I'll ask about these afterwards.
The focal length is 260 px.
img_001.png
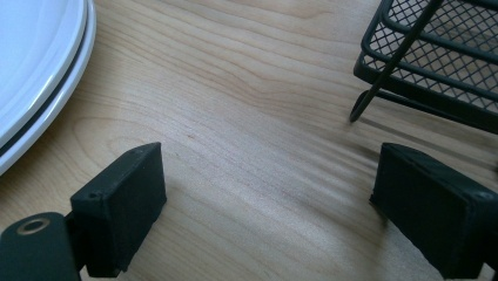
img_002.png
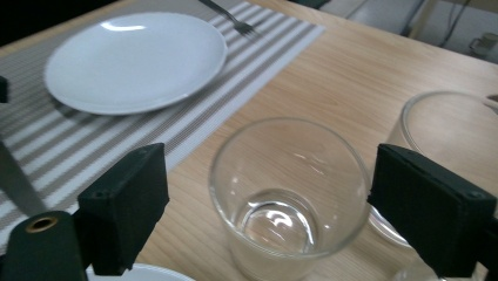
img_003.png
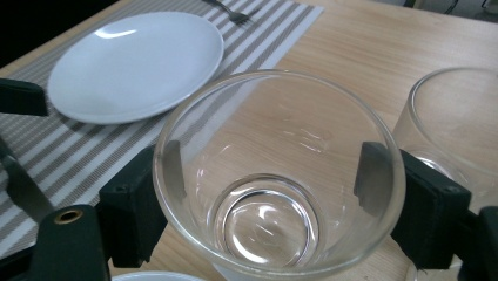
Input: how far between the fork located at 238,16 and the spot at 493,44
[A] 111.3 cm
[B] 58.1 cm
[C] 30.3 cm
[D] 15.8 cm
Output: C
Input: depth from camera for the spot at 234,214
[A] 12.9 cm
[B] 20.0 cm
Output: A
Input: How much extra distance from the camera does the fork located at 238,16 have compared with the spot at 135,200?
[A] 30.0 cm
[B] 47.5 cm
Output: A
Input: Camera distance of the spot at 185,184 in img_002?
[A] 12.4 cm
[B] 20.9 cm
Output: B
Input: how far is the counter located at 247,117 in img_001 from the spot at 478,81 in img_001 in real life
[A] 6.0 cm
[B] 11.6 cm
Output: B
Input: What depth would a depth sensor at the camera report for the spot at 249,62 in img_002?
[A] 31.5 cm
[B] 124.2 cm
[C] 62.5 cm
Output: A
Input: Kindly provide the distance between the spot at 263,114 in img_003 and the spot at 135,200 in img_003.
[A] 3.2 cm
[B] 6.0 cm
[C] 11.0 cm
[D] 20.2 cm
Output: B
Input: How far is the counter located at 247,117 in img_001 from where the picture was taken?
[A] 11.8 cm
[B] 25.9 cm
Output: A
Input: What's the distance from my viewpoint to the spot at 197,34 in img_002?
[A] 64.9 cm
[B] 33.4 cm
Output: B
